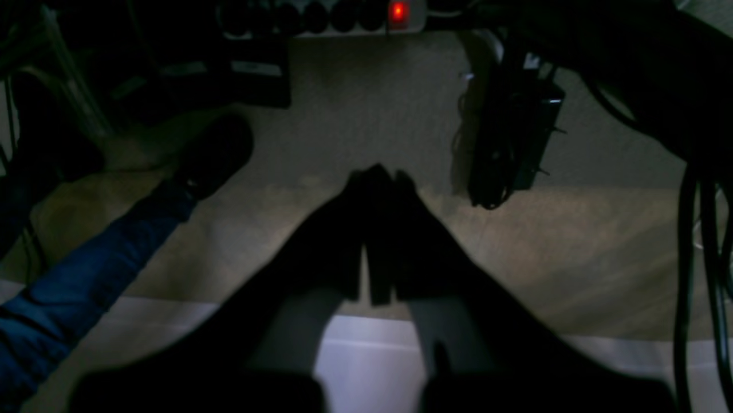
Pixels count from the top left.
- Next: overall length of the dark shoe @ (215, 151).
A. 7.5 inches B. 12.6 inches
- A
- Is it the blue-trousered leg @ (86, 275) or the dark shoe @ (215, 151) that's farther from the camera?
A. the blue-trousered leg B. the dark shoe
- B
